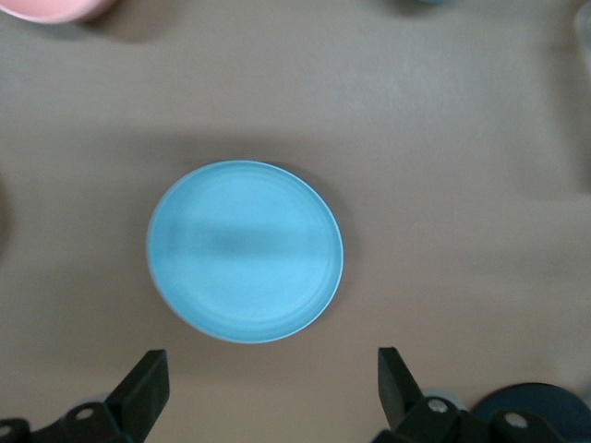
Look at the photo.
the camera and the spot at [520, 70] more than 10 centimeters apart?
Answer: yes
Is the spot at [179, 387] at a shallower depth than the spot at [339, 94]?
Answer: no
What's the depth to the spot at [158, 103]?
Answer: I'd estimate 34.5 centimeters.
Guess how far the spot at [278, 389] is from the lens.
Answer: 43.5 centimeters from the camera.
